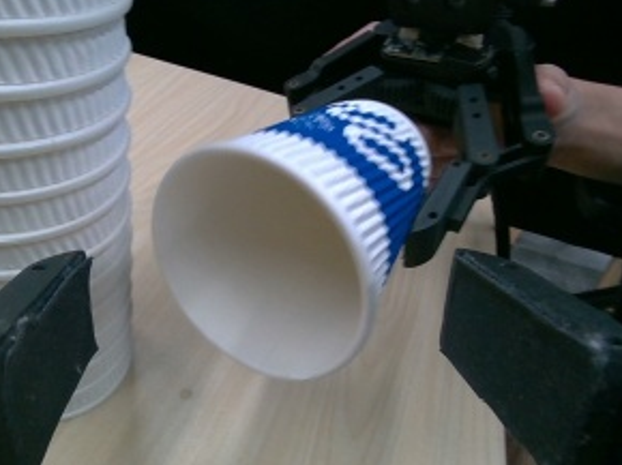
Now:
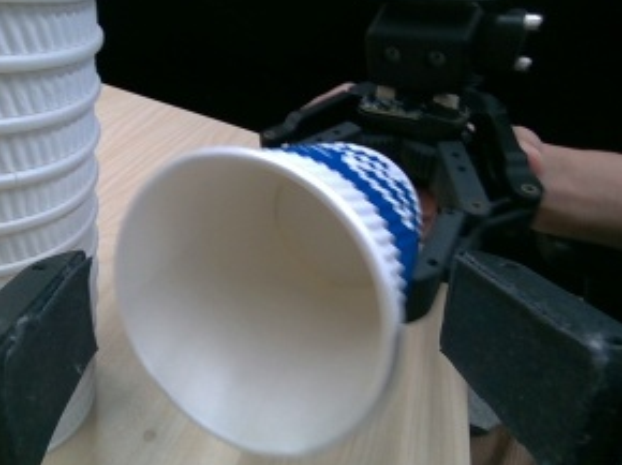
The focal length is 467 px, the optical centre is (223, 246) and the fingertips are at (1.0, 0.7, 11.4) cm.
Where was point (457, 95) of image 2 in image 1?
[482, 34]
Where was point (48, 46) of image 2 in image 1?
[80, 6]
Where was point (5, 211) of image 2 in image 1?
[44, 175]
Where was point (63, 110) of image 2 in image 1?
[95, 73]
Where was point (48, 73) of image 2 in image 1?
[81, 35]
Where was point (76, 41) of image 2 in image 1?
[106, 0]
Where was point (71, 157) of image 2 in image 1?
[105, 120]
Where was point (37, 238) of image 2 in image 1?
[75, 202]
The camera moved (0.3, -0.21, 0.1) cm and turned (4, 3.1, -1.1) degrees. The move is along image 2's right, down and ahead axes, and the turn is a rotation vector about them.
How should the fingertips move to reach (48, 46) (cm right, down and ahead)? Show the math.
Same point in image 1: (80, 6)
Lens distortion: small
Corrected for the turn = (80, 6) rotated by (-4, -3.1, 1.1) degrees = (61, 39)
Disparity in x = 61 - 48 = 13 px
Pixels from centre = 61 - 223 = -162 px
Depth = (focal length * move right - pixels from centre * move ahead) / disparity = (467 * 0.3 - (-162) * 0.1) / 13 = (140.1 - (-16.2)) / 13 = 156.3 / 13 = 12.0 cm
Right of the camera = (x - centre x) * depth / focal length = (48 - 223) * 12.0 / 467 = -4.5 cm
Down from the camera = (y - centre y) * depth / focal length = (46 - 246) * 12.0 / 467 = -5.1 cm
From the fingertips = (right, down, depth) - fingertips = (-4.5, -5.1, 12.0) - (1.0, 0.7, 11.4) = (-5.5, -5.8, 0.6) cm
Would closing now pinch that exact spot? no
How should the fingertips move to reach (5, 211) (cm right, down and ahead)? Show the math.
Same point in image 1: (44, 175)
Lens distortion: small
Corrected for the turn = (44, 175) rotated by (-4, -3.1, 1.1) degrees = (17, 203)
Disparity in x = 17 - 5 = 12 px
Pixels from centre = 17 - 223 = -206 px
Depth = (focal length * move right - pixels from centre * move ahead) / disparity = (467 * 0.3 - (-206) * 0.1) / 12 = (140.1 - (-20.6)) / 12 = 160.7 / 12 = 13.4 cm
Right of the camera = (x - centre x) * depth / focal length = (5 - 223) * 13.4 / 467 = -6.3 cm
Down from the camera = (y - centre y) * depth / focal length = (211 - 246) * 13.4 / 467 = -1.0 cm
From the fingertips = (right, down, depth) - fingertips = (-6.3, -1.0, 13.4) - (1.0, 0.7, 11.4) = (-7.3, -1.7, 2.0) cm
Would closing now pinch that exact spot? no
